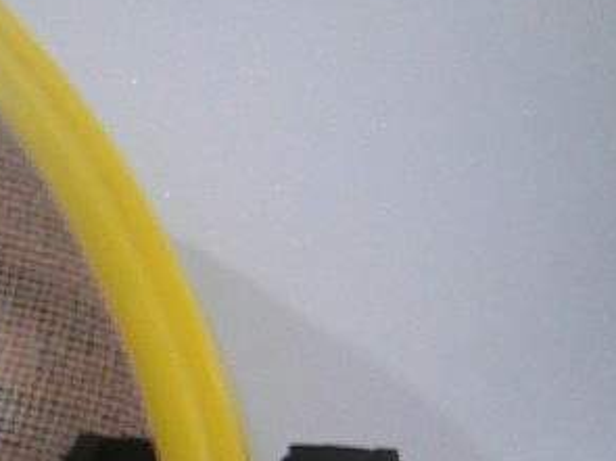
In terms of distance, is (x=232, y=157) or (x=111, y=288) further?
(x=232, y=157)

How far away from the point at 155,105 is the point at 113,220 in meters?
0.153

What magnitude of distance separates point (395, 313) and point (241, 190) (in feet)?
0.152

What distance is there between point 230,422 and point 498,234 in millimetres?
158

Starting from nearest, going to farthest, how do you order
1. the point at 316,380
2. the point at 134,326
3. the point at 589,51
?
the point at 134,326
the point at 316,380
the point at 589,51

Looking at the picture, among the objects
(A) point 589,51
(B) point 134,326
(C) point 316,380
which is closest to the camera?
(B) point 134,326

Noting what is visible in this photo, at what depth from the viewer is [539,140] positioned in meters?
0.250

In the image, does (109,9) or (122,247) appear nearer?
(122,247)

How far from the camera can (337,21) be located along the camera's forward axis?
25.4 centimetres

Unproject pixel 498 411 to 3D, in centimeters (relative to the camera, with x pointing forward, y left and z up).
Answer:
(23.2, -4.3, -4.1)

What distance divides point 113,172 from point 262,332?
0.138 meters

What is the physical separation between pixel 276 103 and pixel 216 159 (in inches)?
0.80

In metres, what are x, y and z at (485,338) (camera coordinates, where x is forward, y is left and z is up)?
(0.236, -0.040, -0.025)

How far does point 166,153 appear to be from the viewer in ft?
0.796

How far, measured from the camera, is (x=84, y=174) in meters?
0.097

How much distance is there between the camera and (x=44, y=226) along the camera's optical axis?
139mm

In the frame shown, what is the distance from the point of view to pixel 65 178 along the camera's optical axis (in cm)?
9.7

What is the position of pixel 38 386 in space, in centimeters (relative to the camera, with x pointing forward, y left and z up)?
(13.8, 3.7, -2.2)

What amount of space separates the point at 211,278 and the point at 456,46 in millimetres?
82

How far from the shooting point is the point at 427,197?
0.244 metres

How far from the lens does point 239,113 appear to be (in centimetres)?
24.6

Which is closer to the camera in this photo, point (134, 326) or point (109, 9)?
point (134, 326)

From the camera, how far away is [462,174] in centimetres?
24.6
